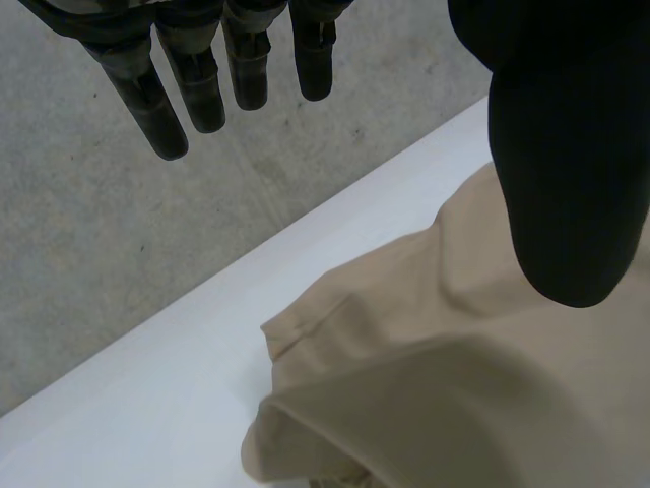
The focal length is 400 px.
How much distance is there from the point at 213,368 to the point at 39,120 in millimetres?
440

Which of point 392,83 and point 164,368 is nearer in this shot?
point 164,368

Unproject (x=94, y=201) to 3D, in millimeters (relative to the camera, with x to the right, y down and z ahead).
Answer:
(-342, -67, 585)

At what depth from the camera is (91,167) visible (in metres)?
0.58

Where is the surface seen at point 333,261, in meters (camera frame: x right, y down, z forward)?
(0.009, 0.017, 0.458)

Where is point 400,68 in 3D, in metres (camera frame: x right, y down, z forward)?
(0.141, -0.337, 0.749)

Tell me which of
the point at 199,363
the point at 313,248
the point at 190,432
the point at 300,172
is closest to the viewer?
the point at 190,432

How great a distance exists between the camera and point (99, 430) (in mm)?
388

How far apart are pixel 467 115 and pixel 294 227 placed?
1.327ft

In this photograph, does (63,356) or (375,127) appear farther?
(375,127)

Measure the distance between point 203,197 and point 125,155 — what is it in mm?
128

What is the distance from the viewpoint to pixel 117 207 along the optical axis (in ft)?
1.97

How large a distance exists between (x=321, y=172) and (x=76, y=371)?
50.3cm

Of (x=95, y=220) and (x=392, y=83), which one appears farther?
(x=392, y=83)

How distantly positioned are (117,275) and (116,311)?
0.06 meters

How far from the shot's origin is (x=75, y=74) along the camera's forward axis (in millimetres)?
551

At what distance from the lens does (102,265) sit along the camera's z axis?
60.3cm

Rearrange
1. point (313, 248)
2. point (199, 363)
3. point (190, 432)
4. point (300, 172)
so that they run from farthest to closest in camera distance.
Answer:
point (300, 172)
point (313, 248)
point (199, 363)
point (190, 432)

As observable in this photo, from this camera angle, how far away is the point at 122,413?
395 mm

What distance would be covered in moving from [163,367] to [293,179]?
0.38 m

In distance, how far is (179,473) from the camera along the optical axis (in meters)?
0.27

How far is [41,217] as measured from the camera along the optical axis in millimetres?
562

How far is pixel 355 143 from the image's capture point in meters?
0.74
